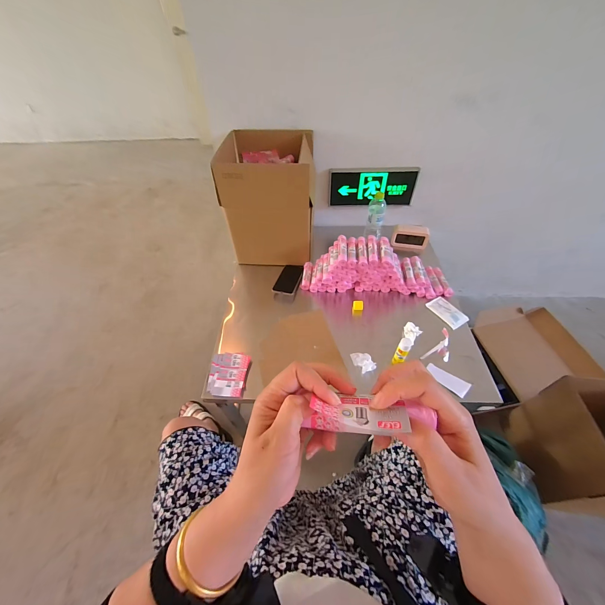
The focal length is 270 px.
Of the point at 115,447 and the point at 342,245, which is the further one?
the point at 115,447

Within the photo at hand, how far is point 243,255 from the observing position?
1.02m

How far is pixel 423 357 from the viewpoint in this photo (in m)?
0.81

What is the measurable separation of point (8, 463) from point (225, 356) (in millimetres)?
1170

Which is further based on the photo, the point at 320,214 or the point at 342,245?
the point at 320,214

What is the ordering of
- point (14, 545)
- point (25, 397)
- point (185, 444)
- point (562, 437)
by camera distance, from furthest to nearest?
point (25, 397), point (14, 545), point (562, 437), point (185, 444)

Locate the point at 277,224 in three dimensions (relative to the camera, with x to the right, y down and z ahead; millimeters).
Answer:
(-87, -270, 930)

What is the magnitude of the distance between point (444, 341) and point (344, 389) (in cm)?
70.5

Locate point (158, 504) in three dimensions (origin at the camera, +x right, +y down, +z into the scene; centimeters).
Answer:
(-28.0, 39.3, 52.1)

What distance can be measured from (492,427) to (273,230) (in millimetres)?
1253

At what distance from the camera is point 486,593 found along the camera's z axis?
225mm

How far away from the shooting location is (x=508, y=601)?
210 mm

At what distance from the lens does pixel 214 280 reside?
1850 mm

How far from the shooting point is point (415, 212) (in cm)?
176.3

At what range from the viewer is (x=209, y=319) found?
165.7 cm

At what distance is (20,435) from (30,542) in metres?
0.45

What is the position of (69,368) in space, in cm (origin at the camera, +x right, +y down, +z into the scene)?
(-114.9, 32.5, 132.1)

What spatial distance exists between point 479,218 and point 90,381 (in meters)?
2.35

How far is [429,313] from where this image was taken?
36.21 inches

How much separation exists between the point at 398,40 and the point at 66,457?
7.009 ft

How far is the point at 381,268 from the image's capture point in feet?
2.81

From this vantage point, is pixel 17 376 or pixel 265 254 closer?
pixel 265 254

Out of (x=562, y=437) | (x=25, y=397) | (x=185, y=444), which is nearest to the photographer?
(x=185, y=444)
